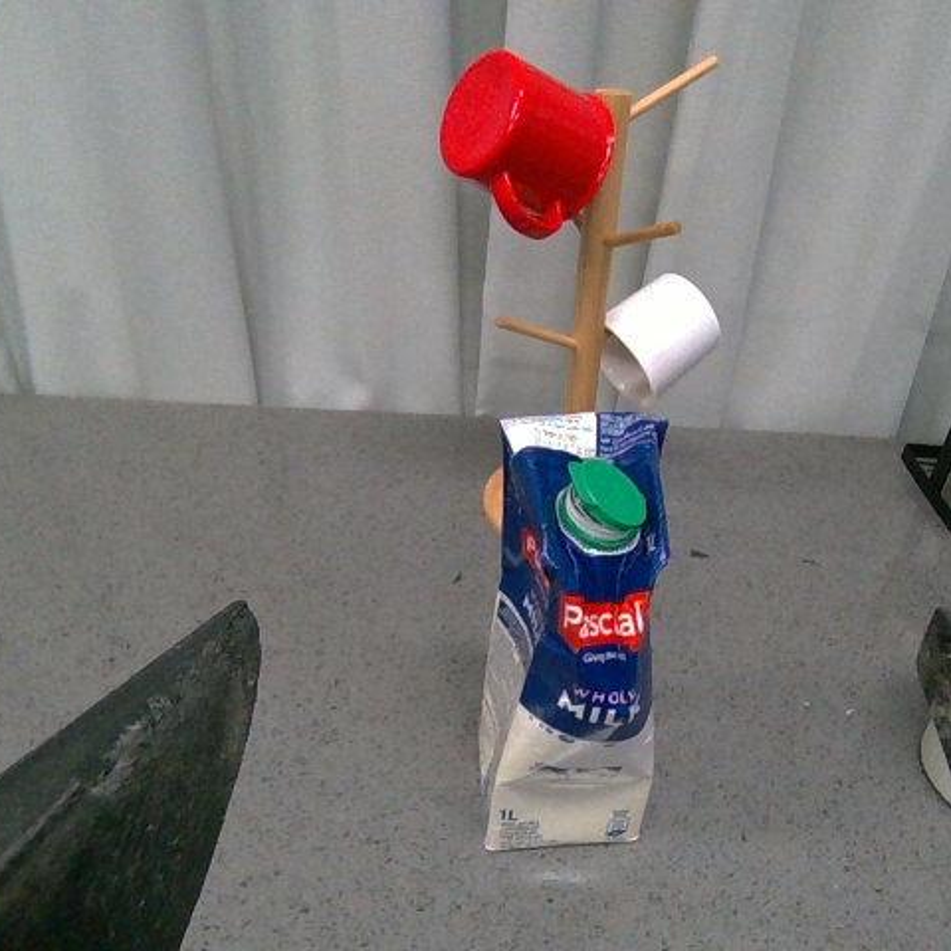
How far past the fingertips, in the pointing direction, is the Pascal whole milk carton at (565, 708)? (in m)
~0.132 meters

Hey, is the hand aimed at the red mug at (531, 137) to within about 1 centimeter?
no

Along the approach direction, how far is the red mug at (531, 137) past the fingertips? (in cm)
~35.6 centimeters

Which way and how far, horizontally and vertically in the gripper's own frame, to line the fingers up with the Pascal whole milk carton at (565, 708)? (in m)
right: 0.010 meters, down: 0.148 meters

